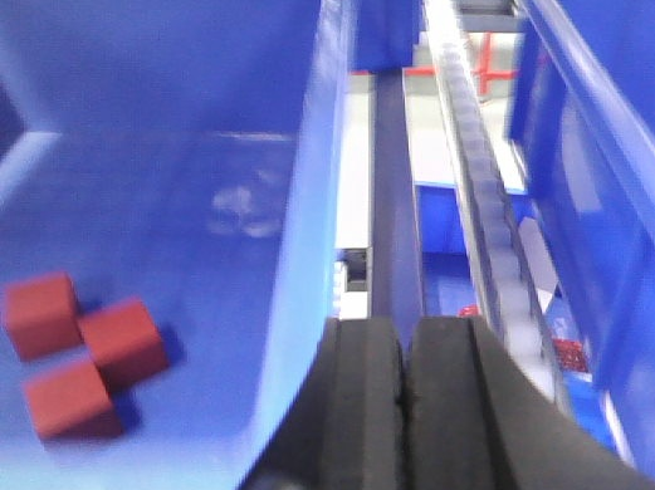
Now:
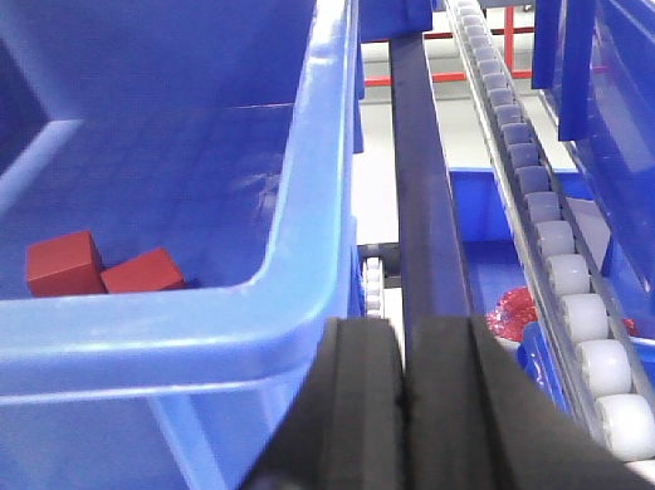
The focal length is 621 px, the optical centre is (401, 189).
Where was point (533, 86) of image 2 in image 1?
[506, 134]
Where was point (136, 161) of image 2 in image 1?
[114, 186]
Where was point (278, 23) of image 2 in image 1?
[266, 59]
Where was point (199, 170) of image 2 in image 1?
[177, 202]
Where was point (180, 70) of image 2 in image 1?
[164, 95]
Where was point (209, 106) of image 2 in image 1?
[190, 130]
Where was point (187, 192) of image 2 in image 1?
[165, 226]
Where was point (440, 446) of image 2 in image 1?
on the gripper
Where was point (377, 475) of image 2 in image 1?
on the gripper
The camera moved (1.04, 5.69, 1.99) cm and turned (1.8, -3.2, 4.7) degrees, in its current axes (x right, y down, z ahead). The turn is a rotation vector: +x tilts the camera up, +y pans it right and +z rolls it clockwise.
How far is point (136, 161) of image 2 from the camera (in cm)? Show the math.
Match in image 1: (114, 186)
Lens distortion: small
With the camera's turn undone = (114, 186) rotated by (-1.8, 3.2, -4.7) degrees = (156, 227)
Disparity in y = 227 - 161 = 66 px
Pixels from centre = 227 - 189 = 38 px
Depth = (focal length · move down - pixels from centre · move ahead) / disparity = (621 · 5.69 - 38 · 1.99) / 66 = (3533.49 - 75.62) / 66 = 3457.87 / 66 = 52.4 cm
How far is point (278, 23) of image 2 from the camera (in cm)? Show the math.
Match in image 1: (266, 59)
Lens distortion: small
With the camera's turn undone = (266, 59) rotated by (-1.8, 3.2, -4.7) degrees = (293, 90)
Disparity in y = 90 - 23 = 67 px
Pixels from centre = 90 - 189 = -99 px
Depth = (focal length · move down - pixels from centre · move ahead) / disparity = (621 · 5.69 - (-99) · 1.99) / 67 = (3533.49 - (-197.01)) / 67 = 3730.5 / 67 = 55.7 cm
